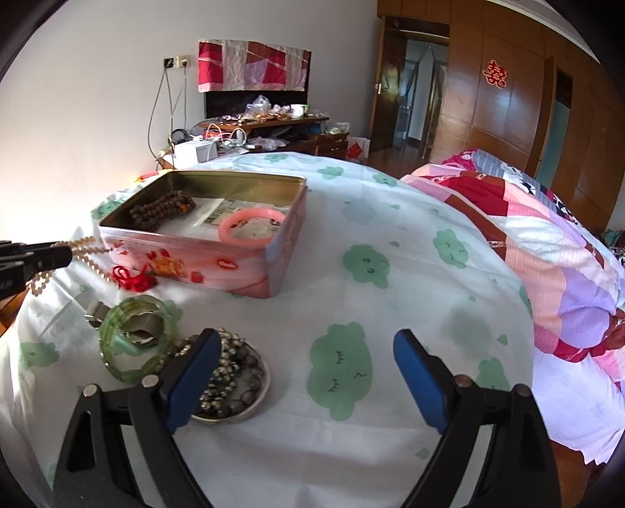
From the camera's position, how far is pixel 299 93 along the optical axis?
155.4 cm

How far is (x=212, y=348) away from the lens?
3.80 inches

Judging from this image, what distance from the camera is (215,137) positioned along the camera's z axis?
1.21m

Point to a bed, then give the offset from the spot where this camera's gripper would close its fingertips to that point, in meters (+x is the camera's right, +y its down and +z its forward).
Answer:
[391, 219], offset (0.110, -0.098, 0.162)

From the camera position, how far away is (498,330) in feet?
0.51

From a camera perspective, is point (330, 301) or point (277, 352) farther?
point (330, 301)

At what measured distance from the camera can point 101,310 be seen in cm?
13.7

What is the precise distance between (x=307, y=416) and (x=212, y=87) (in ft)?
5.06

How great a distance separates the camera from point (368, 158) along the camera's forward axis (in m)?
2.74

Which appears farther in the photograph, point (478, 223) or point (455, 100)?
point (455, 100)

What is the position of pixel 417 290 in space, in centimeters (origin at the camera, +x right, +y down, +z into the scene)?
(10.1, 2.2, 19.7)

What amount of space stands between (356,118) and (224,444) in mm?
3064

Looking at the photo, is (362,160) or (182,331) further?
(362,160)

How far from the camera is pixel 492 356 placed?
0.14 metres

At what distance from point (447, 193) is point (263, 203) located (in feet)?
1.38

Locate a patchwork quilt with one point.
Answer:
[547,242]

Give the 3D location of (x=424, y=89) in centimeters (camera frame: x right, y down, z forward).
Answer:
(237.9, -353.0, 335.2)

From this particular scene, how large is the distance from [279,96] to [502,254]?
1753mm

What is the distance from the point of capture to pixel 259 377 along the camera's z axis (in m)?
0.13
